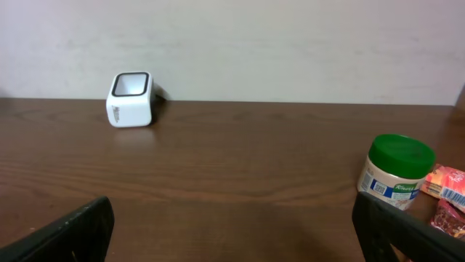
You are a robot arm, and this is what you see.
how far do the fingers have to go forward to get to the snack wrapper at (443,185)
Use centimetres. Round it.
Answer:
19cm
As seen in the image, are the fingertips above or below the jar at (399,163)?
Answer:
below
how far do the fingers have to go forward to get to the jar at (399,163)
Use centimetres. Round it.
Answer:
16cm
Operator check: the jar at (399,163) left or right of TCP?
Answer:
right
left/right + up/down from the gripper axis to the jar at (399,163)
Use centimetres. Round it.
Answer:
right 20cm and down 8cm
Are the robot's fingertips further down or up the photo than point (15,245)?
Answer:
up
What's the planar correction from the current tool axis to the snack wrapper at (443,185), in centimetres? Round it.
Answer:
right 29cm and down 13cm
